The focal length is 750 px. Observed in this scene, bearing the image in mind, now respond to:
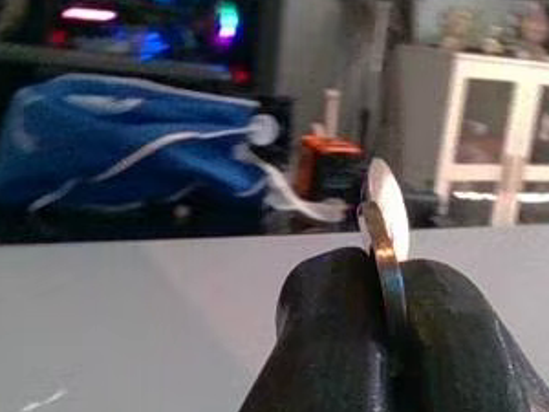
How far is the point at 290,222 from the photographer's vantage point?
2.897 feet

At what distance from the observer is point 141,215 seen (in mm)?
837

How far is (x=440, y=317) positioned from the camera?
0.076 m

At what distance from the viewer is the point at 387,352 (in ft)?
0.249

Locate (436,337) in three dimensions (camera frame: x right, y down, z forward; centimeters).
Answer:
(1.6, 1.3, 7.3)

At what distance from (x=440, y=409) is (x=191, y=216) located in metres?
0.792

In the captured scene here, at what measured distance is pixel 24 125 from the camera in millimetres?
791

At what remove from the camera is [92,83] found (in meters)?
0.878

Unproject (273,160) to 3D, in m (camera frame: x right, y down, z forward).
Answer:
(0.000, -0.062, 1.029)

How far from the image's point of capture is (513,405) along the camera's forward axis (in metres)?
0.064

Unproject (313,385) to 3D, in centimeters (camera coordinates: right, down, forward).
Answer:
(0.4, 1.7, 6.8)

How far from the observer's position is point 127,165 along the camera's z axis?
0.791 meters

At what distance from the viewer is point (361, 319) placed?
7.8 centimetres

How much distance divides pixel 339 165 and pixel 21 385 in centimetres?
55.9
